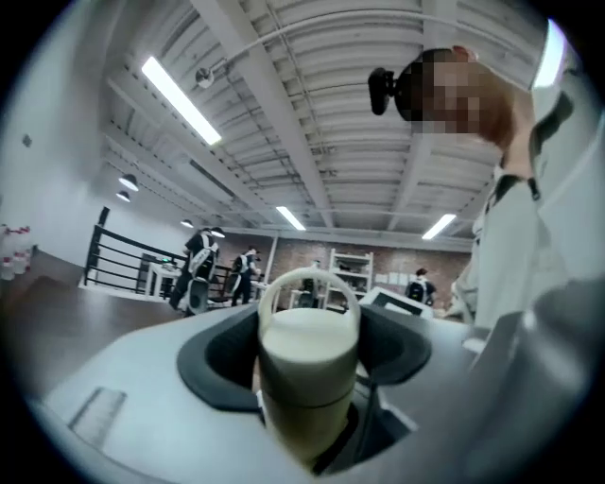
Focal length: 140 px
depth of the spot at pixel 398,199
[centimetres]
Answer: 233.5 cm.
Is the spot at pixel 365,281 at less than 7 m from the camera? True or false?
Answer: True.
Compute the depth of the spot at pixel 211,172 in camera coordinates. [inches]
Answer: 94.9 in.
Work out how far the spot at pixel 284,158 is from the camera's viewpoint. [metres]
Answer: 2.254 m.
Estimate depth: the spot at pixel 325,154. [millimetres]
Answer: 2025 mm.
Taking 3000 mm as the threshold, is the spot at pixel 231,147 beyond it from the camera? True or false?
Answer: False.
